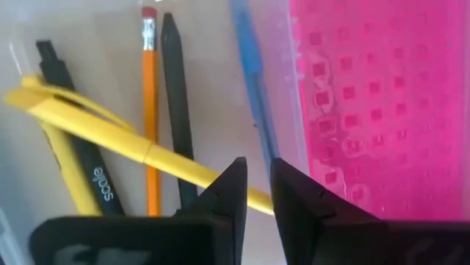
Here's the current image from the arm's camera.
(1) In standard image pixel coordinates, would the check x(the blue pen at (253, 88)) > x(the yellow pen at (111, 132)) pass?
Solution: yes
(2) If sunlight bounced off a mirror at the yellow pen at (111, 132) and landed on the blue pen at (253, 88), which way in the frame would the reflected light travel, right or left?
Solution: right
